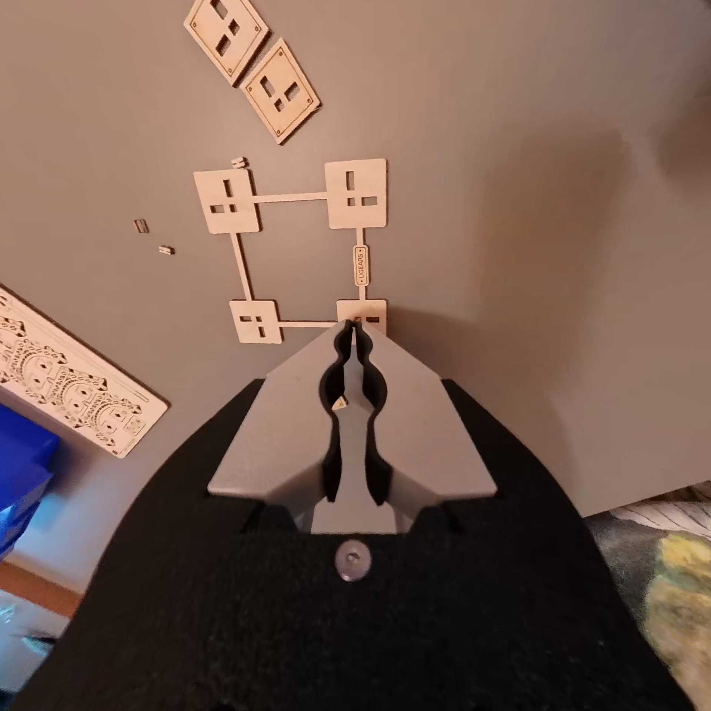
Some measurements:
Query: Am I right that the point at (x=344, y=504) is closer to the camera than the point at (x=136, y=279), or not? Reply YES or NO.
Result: NO.
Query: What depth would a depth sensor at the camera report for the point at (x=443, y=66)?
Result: 10.5 cm.
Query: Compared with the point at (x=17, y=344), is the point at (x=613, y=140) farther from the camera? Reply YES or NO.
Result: NO.
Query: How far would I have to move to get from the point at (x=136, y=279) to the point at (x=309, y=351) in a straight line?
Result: 12.3 cm.
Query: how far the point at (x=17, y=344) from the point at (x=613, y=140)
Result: 33.7 cm.
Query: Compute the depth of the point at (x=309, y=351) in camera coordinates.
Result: 11.1 cm.
